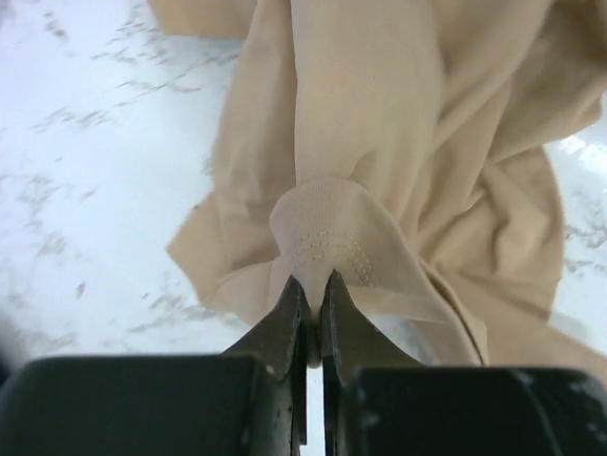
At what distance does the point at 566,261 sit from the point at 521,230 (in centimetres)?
3.1

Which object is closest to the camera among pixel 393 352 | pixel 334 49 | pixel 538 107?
pixel 393 352

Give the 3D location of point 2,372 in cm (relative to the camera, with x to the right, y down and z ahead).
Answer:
(-24.4, 11.7, 34.2)

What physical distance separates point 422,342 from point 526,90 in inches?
5.95

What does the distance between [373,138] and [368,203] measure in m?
0.033

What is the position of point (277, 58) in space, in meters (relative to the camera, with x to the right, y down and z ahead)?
(-0.014, -0.091, 0.222)

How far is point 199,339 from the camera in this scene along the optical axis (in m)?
0.298

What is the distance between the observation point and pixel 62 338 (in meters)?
0.342

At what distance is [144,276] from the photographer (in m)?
0.311

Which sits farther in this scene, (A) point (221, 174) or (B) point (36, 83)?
(B) point (36, 83)

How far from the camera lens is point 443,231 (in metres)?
0.228

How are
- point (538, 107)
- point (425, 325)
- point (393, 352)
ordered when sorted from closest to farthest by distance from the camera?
1. point (393, 352)
2. point (538, 107)
3. point (425, 325)

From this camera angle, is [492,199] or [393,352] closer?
[393,352]

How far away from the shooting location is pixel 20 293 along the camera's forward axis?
0.354 meters

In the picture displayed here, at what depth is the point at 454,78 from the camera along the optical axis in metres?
0.198

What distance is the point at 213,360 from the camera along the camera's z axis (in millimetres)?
35

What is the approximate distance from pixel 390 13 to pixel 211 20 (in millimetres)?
143

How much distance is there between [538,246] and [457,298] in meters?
0.052

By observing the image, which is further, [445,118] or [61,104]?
[61,104]

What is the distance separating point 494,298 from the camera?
22.2cm

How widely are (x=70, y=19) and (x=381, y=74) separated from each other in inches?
10.75

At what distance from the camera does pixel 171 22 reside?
0.276 m

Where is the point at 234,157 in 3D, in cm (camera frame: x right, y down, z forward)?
(-4.2, -4.4, 25.7)
